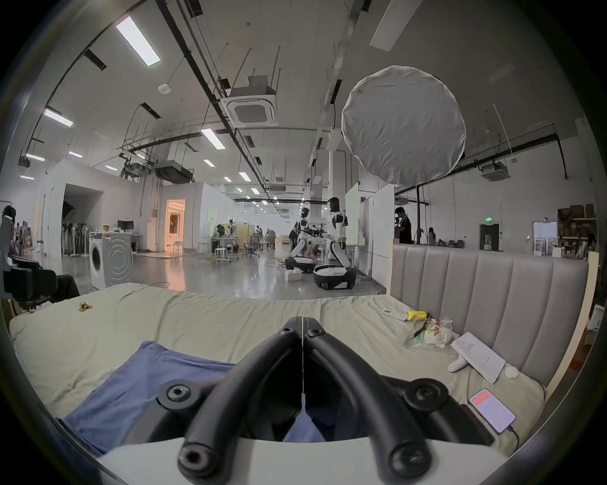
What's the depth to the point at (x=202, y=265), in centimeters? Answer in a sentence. From the viewpoint of this photo, the point at (x=202, y=265) is 453.2 cm away.
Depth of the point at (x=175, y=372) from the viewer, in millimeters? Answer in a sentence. The point at (x=175, y=372) sits 317 mm from the camera.
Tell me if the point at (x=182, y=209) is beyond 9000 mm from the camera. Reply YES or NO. NO
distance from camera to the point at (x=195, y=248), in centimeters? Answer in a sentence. The depth of the point at (x=195, y=248) is 610.1 cm.
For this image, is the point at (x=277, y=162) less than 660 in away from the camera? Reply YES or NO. YES
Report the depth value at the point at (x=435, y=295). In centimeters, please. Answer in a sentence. The distance between the lens and the point at (x=435, y=295) is 65.8 cm.
